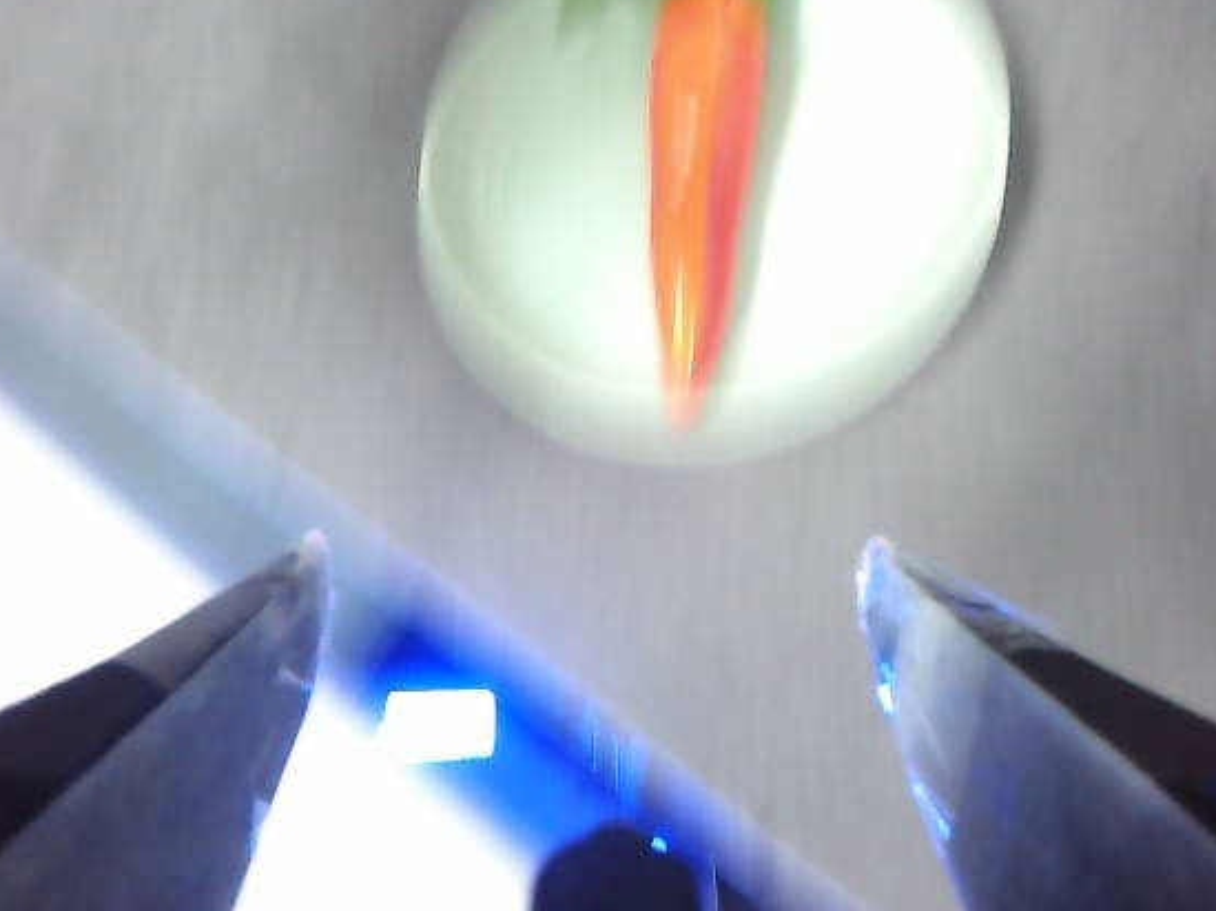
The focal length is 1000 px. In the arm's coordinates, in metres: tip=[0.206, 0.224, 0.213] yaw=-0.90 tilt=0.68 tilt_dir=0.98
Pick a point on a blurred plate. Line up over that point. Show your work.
Blurred plate: pixel (849, 247)
Spot straight below the gripper: (742, 621)
Gap right in the picture: about 0.041 m
Gap up in the picture: about 0.122 m
Picture right, in the arm's axes = (cos(yaw), sin(yaw)) = (cos(-0.90), sin(-0.90)) = (0.622, -0.783)
Picture up, in the arm's axes = (-sin(yaw), cos(yaw)) = (0.783, 0.622)
Move = gap right * picture right + gap up * picture up = 0.041 * (0.622, -0.783) + 0.122 * (0.783, 0.622) = (0.121, 0.044) m
New position = tip + move = (0.206, 0.224) + (0.121, 0.044) = (0.327, 0.268) m
Length of the move = sqrt(0.121^2 + 0.044^2) = 0.129 m
Lined up before the move (within 0.02 m)? 0.129 >= 0.02, so no
